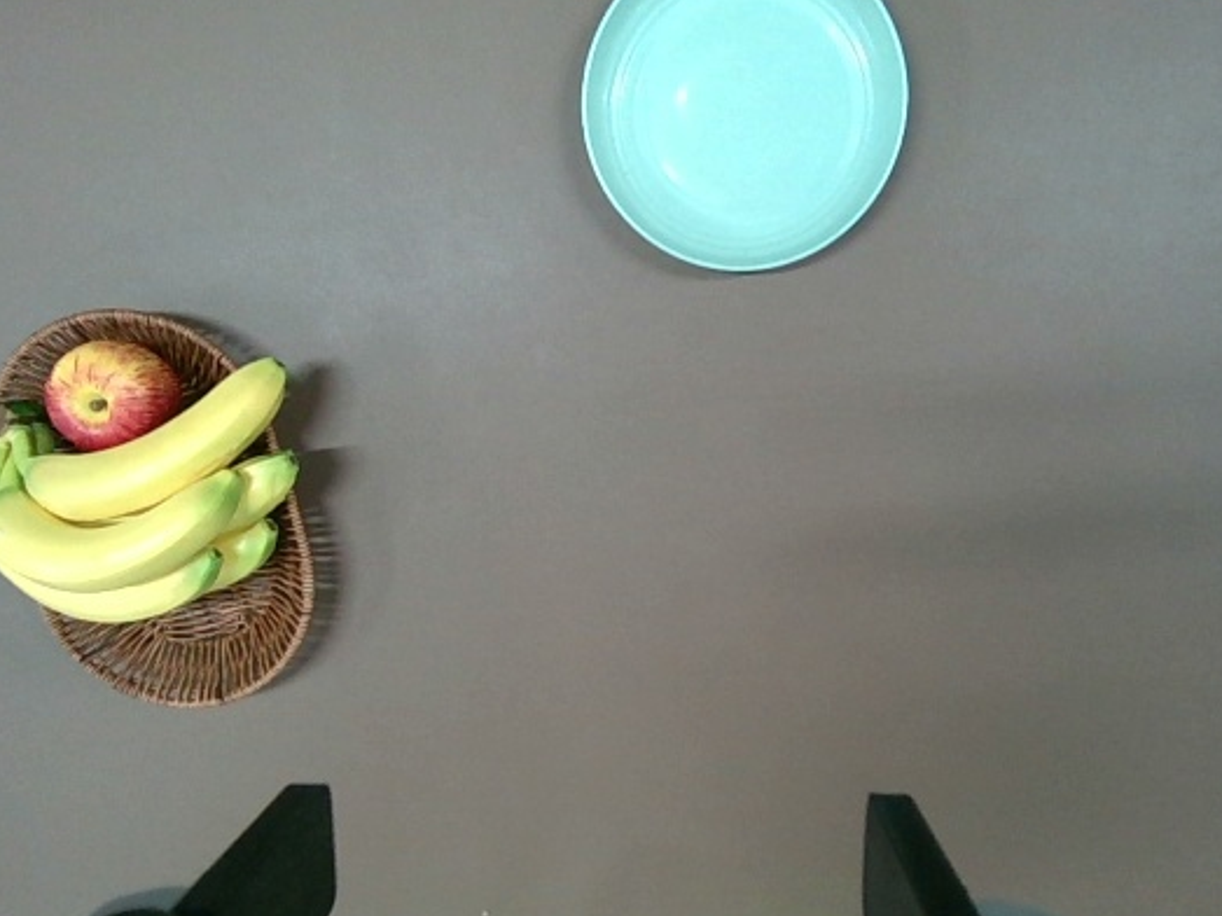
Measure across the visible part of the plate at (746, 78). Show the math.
Physical size ≈ 19.9 cm
Opposite edges: (582, 101), (907, 101)
Size in pixels = 907 - 582 = 325 px
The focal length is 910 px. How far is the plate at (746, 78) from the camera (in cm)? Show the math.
Distance = focal length × physical size / size in pixels = 910 × 19.9 / 325 = 55.7 cm
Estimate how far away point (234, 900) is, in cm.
11.7
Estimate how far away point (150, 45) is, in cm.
58.1
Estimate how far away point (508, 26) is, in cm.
57.1
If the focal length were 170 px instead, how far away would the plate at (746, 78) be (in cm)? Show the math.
Distance = focal length × physical size / size in pixels = 170 × 19.9 / 325 = 10.4 cm
